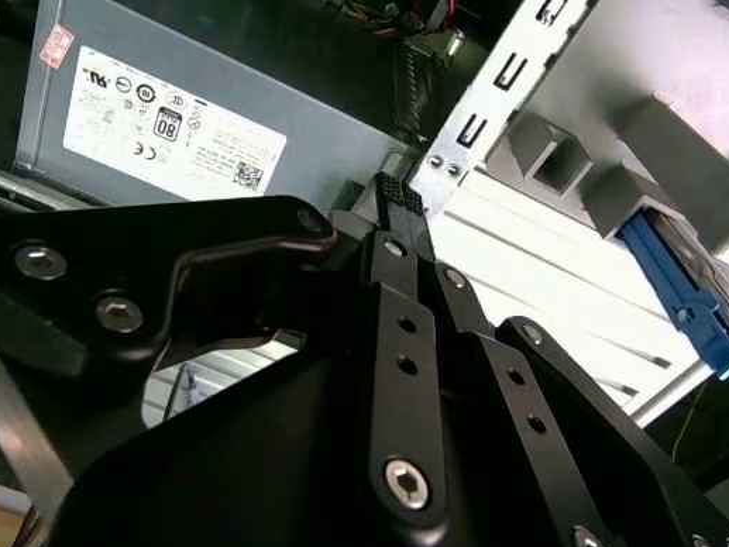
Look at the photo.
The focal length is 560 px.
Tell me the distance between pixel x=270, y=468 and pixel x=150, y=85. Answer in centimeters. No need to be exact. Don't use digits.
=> Seventeen centimetres.
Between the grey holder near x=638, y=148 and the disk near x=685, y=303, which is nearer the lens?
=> The disk.
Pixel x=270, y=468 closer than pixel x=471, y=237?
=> Yes.
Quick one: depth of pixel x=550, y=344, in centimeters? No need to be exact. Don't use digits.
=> Twelve centimetres.
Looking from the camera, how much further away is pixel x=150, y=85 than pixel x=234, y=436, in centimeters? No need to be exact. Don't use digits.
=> Twelve centimetres.
